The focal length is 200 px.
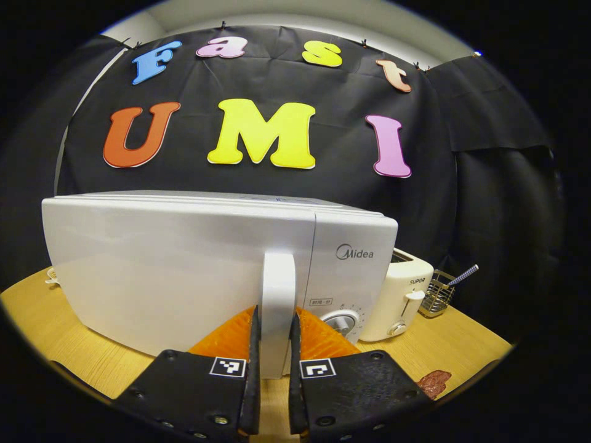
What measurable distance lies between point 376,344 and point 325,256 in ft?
0.860

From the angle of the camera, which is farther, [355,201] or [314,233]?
[355,201]

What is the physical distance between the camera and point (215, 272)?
0.123 m

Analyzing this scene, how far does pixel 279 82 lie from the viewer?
547 millimetres

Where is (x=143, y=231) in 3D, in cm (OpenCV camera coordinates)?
(-10.9, 0.7, 11.1)

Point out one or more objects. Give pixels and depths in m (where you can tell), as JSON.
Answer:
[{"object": "microwave oven", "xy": [184, 264], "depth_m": 0.119}, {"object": "food", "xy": [433, 383]}, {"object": "wooden table", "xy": [55, 326]}, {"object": "upright door handle", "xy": [278, 289], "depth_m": 0.109}, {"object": "wire basket", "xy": [436, 295]}, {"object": "toaster", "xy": [396, 295], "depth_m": 0.222}]

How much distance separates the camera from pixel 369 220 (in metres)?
0.137

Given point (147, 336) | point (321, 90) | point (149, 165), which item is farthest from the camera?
point (321, 90)

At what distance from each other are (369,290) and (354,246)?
0.161 ft

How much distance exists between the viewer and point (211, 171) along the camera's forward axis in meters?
0.525

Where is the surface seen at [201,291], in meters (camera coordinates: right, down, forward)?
(-0.068, 0.059, 0.124)

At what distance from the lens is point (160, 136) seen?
466 millimetres

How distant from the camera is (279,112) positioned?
0.554 meters

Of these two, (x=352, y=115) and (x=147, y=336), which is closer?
(x=147, y=336)

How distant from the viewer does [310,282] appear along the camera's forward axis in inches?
5.28

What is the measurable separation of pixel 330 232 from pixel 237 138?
1.774ft

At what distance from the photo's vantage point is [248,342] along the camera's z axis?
8.5 cm

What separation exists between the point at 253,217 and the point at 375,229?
8.7 cm
